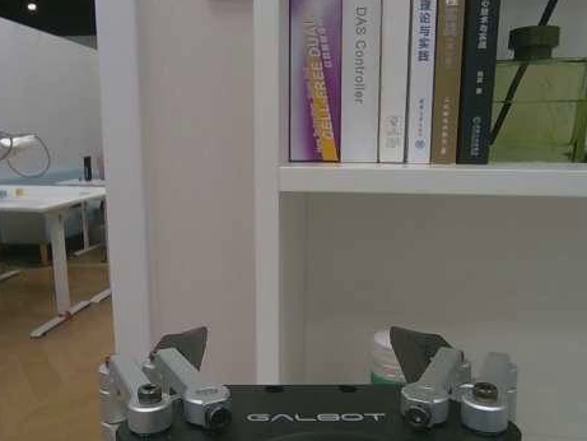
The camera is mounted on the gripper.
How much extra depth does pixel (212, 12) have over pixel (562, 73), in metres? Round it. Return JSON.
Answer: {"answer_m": 0.16}
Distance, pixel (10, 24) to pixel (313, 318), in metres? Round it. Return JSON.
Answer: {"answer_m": 4.81}
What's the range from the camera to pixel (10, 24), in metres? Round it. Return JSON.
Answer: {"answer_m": 4.30}
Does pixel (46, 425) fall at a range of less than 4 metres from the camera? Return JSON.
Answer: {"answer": true}
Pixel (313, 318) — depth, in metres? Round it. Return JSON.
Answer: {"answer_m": 0.64}
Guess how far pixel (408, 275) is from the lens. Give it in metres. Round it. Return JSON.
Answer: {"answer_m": 0.61}
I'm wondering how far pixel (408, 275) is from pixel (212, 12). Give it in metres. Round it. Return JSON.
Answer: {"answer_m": 0.39}
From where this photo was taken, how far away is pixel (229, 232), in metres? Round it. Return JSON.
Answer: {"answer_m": 0.64}
